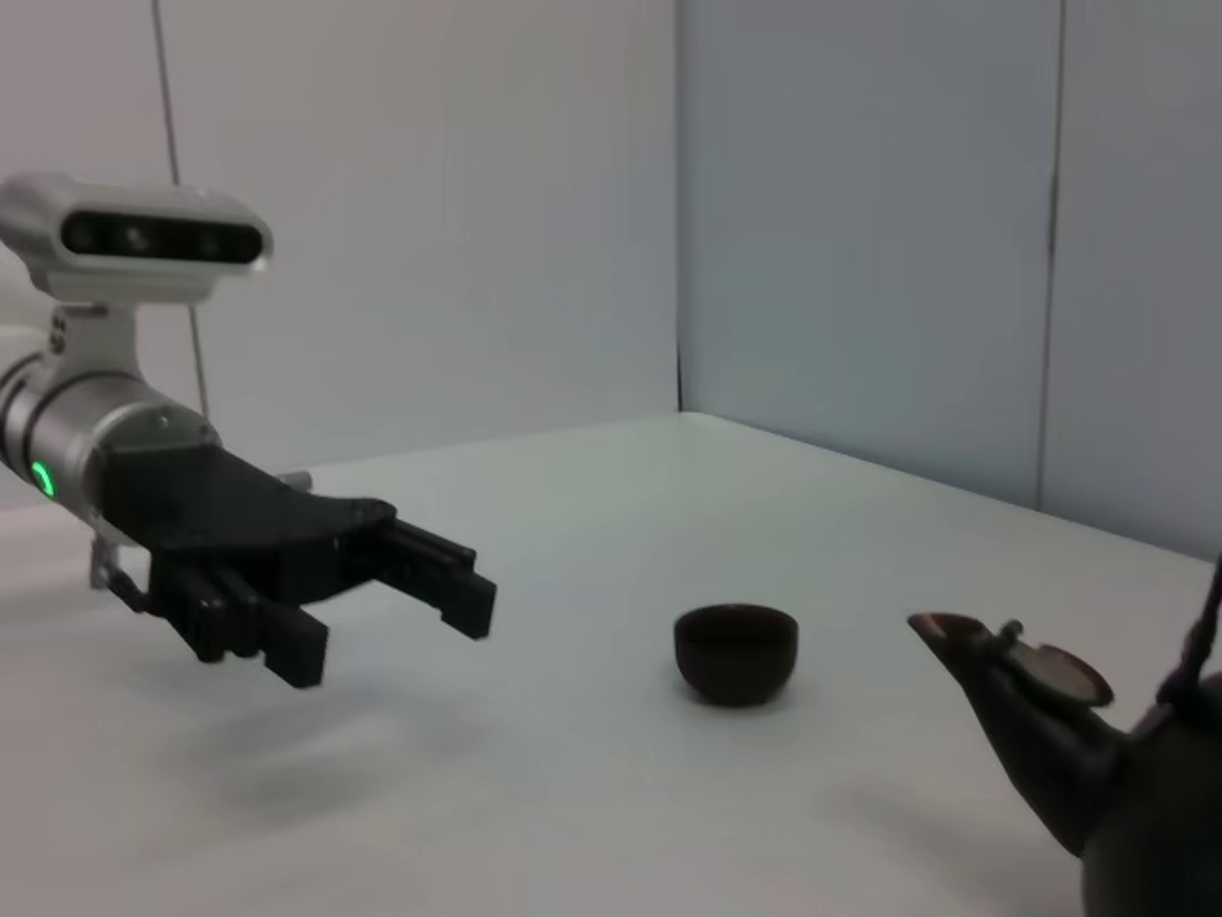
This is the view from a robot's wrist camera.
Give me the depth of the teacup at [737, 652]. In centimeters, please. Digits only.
44.5
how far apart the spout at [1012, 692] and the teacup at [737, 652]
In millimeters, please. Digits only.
159
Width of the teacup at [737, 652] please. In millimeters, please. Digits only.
48
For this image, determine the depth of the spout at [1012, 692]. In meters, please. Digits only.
0.296
